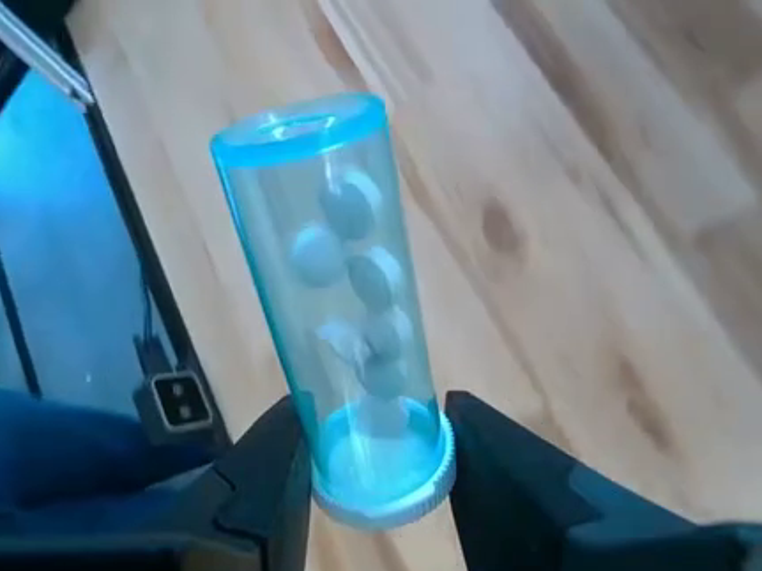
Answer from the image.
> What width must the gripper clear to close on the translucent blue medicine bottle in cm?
2.3
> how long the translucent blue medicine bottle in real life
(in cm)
6.6
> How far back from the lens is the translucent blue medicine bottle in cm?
7.5
